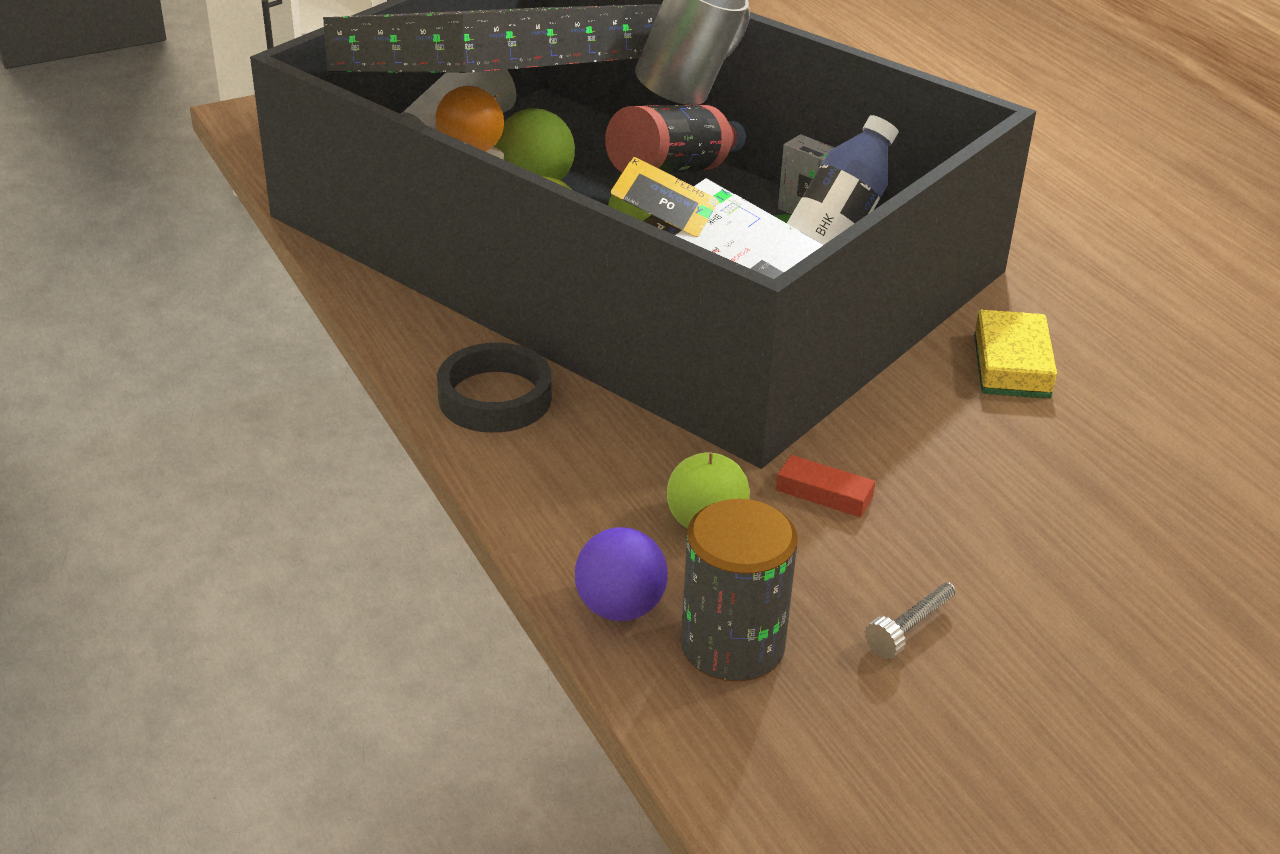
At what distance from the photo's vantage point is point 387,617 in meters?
2.188

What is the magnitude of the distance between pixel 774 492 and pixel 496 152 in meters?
0.468

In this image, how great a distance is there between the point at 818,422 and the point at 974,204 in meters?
0.252

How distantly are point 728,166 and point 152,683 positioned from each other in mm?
1012

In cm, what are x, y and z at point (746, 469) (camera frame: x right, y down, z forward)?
(8.6, 3.4, 131.0)

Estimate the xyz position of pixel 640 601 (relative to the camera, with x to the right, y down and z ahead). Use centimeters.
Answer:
(0.0, 12.2, 113.4)

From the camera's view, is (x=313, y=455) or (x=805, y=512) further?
(x=313, y=455)

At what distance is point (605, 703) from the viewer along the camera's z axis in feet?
3.626

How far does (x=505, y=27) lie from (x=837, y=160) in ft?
1.034

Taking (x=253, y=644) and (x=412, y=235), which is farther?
(x=253, y=644)

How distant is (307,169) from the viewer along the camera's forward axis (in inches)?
60.04

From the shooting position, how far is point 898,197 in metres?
1.324

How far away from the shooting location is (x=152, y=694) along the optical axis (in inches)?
81.39

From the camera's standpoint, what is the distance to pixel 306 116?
4.878ft

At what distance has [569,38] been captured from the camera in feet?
4.861

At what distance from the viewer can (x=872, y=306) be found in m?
1.351

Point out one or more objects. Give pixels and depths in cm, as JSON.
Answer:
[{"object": "bottle", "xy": [672, 137], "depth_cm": 149.3}, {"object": "can", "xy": [737, 589], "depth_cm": 106.6}]
